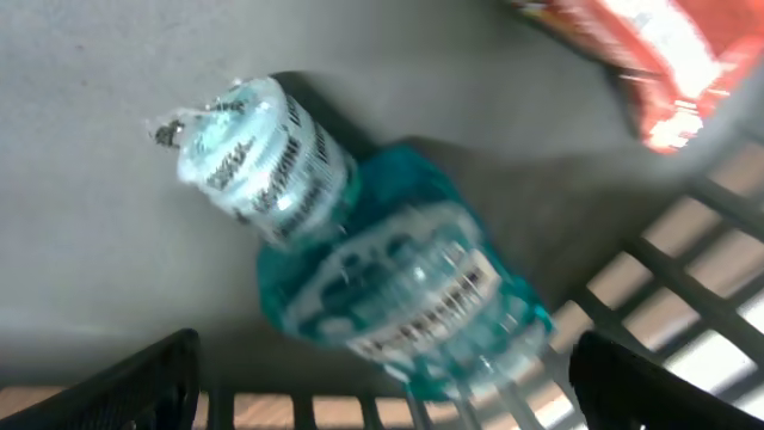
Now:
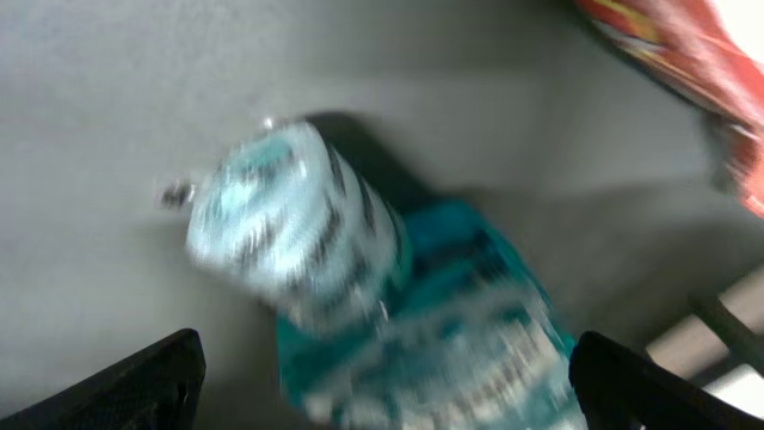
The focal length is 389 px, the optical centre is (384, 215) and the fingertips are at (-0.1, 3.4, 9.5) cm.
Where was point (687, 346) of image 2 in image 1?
[618, 280]
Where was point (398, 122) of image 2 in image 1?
[346, 82]
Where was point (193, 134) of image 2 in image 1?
[175, 92]
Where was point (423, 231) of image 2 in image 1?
[372, 171]
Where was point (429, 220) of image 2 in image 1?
[377, 163]
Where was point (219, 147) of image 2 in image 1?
[197, 102]
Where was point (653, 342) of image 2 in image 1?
[592, 279]
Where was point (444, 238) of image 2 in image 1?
[389, 173]
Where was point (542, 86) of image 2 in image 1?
[468, 52]
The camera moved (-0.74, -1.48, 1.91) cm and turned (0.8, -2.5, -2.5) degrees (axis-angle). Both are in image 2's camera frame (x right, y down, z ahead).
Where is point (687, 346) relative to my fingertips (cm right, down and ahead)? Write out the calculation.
Same point in image 1: (618, 280)
Lens distortion: small
With the camera's turn undone = (618, 280) rotated by (-0.8, 2.5, 2.5) degrees = (639, 298)
Shift in x = 639 - 687 = -48 px
Pixels from centre = 639 - 384 = 255 px
Depth = (focal length · move right - pixels from centre · move ahead) / shift = (389 · (-0.74) - 255 · 1.91) / (-48) = (-287.86 - 487.05) / (-48) = -774.91 / (-48) = 16.1 cm
Right of the camera ≈ 12.7 cm
Down from the camera ≈ 5.5 cm
From the fingertips = (right, down, depth) - fingertips = (12.7, 5.5, 16.1) - (-0.1, 3.4, 9.5) = (12.8, 2.1, 6.6) cm
Between the fingers? no
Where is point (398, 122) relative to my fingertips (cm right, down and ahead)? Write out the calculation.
Same point in image 1: (346, 82)
Lens distortion: small
With the camera's turn undone = (346, 82) rotated by (-0.8, 2.5, 2.5) degrees = (369, 87)
Shift in y = 87 - 122 = -35 px
Pixels from centre = 87 - 215 = -128 px
Depth = (focal length · move down - pixels from centre · move ahead) / shift = (389 · (-1.48) - (-128) · 1.91) / (-35) = (-575.72 - (-244.48)) / (-35) = -331.24 / (-35) = 9.5 cm
Right of the camera = (x - centre x) · depth / focal length = (398 - 384) · 9.5 / 389 = 0.3 cm
Down from the camera = (y - centre y) · depth / focal length = (122 - 215) · 9.5 / 389 = -2.3 cm
From the fingertips = (right, down, depth) - fingertips = (0.3, -2.3, 9.5) - (-0.1, 3.4, 9.5) = (0.4, -5.7, 0.0) cm
Between the fingers? no
